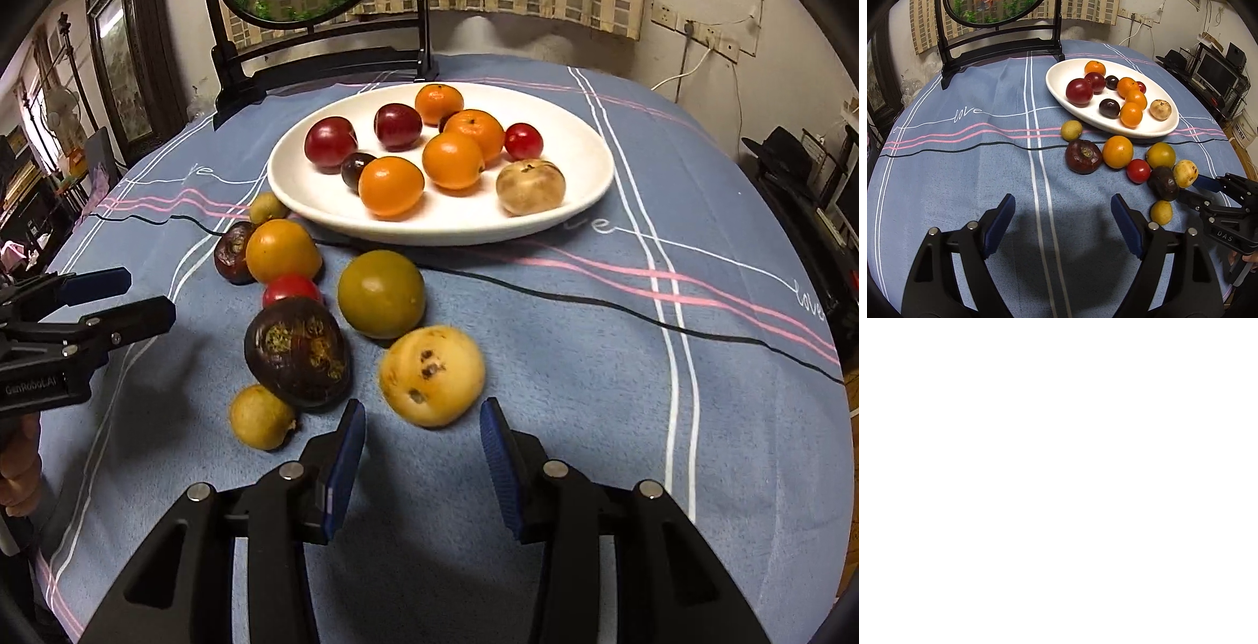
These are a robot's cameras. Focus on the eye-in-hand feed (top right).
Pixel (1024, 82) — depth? 27.2 centimeters
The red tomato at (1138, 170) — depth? 14.8 centimeters
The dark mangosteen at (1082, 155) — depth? 15.9 centimeters
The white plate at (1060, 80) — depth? 25.6 centimeters
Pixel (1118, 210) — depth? 9.9 centimeters
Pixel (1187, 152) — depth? 19.2 centimeters
